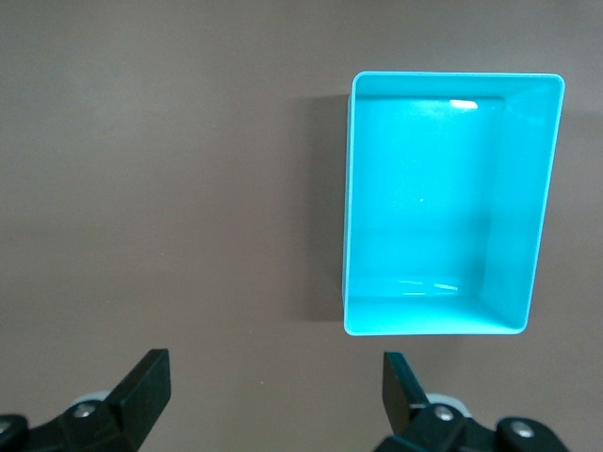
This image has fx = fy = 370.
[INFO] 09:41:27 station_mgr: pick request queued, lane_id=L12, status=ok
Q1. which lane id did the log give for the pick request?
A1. The log gives lane id L12.

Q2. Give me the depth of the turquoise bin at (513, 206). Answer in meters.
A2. 0.490 metres

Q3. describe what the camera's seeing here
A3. An empty bright blue rectangular bin sits on a plain grey-brown surface, with two black gripper fingers at the bottom edge.

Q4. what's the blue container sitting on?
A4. a plain grey-brown surface

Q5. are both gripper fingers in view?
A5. yes, both are visible

